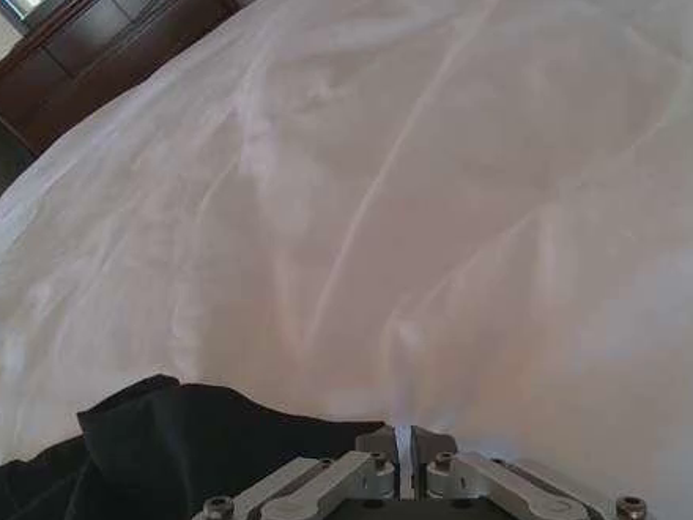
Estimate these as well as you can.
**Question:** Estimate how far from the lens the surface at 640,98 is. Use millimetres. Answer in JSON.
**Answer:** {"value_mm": 287}

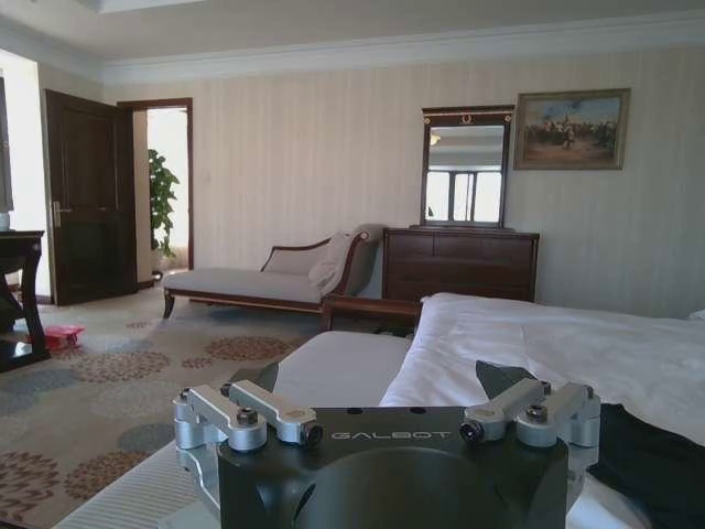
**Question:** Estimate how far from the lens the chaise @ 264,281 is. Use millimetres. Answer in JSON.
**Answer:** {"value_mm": 3681}

